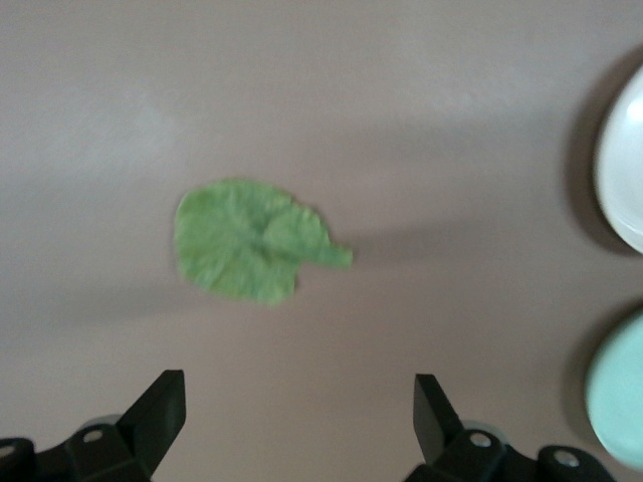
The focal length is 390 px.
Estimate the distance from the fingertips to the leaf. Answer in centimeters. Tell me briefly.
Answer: 18.6 centimetres, roughly.
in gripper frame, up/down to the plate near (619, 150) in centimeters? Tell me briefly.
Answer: Should be 12.9 centimetres up.
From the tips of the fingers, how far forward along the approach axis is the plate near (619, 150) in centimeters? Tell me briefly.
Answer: 18.1 centimetres along the approach axis.
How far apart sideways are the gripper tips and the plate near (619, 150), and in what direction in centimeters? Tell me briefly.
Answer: Just about 26.5 centimetres right.
